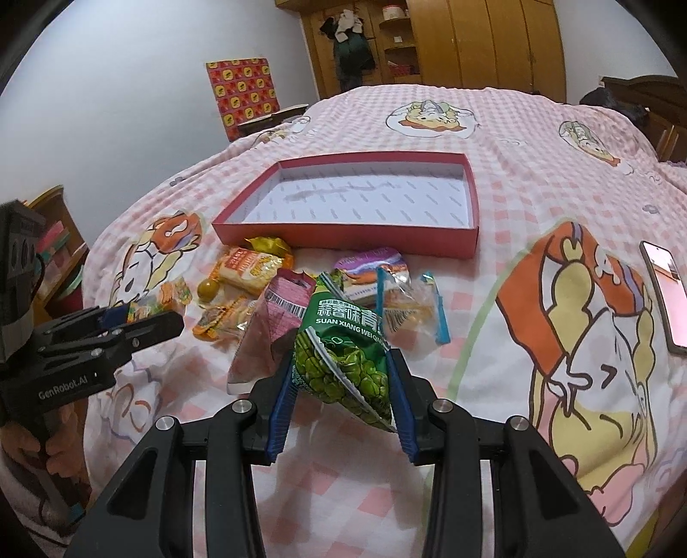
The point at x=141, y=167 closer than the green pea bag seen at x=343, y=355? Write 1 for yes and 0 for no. 0
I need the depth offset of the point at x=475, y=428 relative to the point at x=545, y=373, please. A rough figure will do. -68 mm.
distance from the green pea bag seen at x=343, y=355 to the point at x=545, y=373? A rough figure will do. 138 mm.
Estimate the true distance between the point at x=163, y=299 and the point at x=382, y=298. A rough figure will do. 153 mm.
